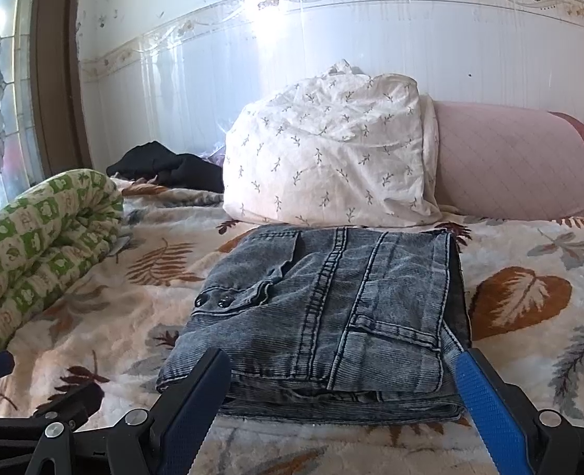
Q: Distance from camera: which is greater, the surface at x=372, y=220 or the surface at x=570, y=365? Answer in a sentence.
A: Seen from the camera, of the surface at x=372, y=220 and the surface at x=570, y=365 the further one is the surface at x=372, y=220.
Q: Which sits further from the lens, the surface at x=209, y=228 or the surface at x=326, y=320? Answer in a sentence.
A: Between the surface at x=326, y=320 and the surface at x=209, y=228, the one lying at greater depth is the surface at x=209, y=228.
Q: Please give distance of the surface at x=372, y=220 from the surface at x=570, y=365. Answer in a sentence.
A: distance from the surface at x=372, y=220 to the surface at x=570, y=365 is roughly 36.2 cm
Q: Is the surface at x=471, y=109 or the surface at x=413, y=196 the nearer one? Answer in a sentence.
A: Looking at the surface at x=471, y=109 and the surface at x=413, y=196, the camera sits closer to the surface at x=413, y=196.
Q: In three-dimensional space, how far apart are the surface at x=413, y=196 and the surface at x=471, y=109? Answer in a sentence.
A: The straight-line distance between the surface at x=413, y=196 and the surface at x=471, y=109 is 29.1 cm.
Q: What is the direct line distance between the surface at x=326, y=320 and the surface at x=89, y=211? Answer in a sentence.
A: Taking depth into account, the surface at x=326, y=320 and the surface at x=89, y=211 are 51.6 cm apart.
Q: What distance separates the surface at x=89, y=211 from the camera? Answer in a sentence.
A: Measured from the camera, the surface at x=89, y=211 is 51.2 cm away.
